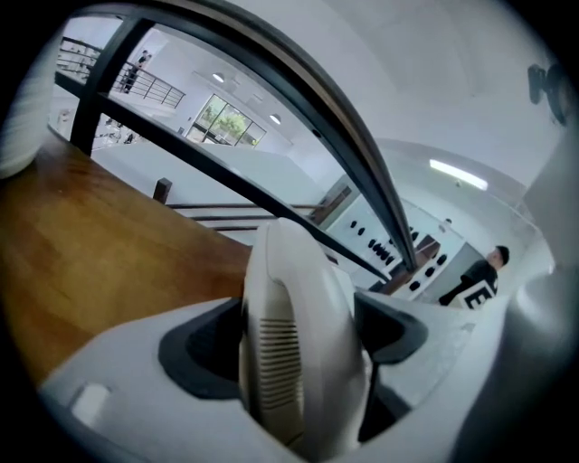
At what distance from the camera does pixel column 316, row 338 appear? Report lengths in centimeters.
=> 6.9
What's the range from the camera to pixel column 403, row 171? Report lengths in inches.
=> 122.8
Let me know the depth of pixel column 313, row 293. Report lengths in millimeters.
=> 83
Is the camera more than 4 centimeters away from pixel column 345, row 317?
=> Yep.
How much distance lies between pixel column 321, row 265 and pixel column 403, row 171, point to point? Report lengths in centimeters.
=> 469.3
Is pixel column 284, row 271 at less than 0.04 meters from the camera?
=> Nope.
